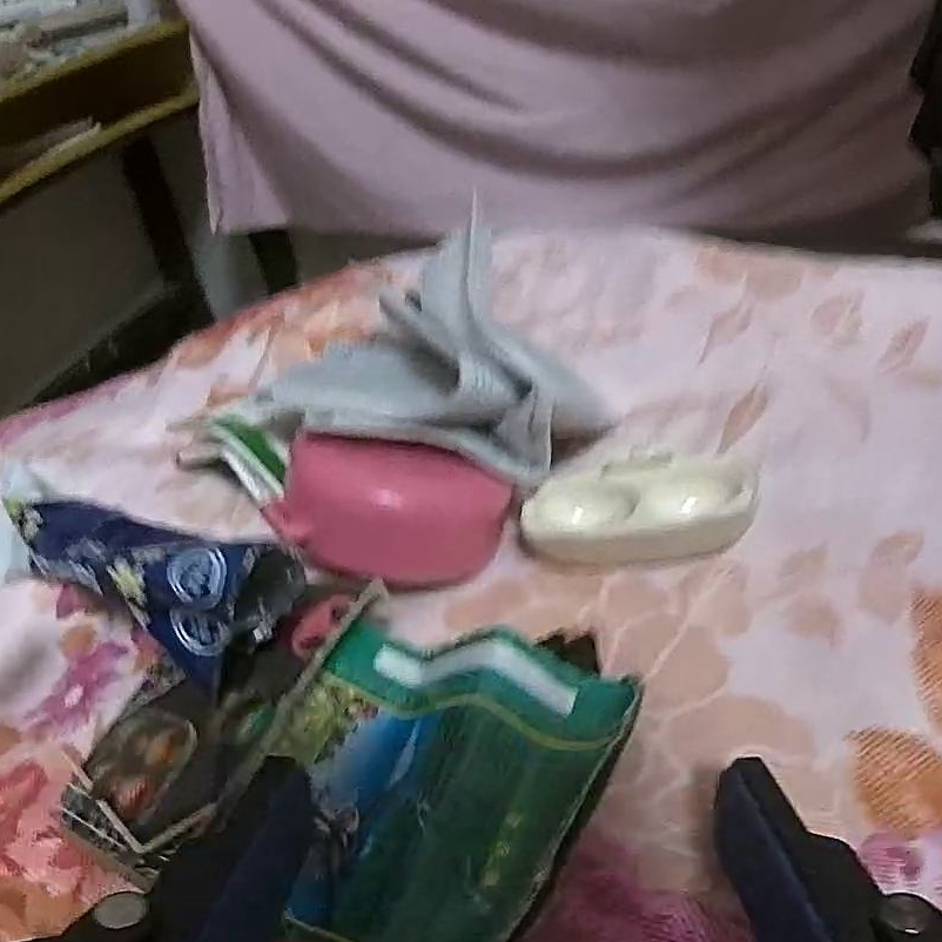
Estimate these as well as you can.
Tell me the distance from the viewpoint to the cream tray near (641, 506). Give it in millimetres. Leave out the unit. 171
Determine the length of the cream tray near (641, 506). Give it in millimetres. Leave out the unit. 56
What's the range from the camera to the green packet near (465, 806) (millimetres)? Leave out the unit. 113
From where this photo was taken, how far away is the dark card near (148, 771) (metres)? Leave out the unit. 0.126
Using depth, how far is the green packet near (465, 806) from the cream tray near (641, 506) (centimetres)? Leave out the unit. 8.9
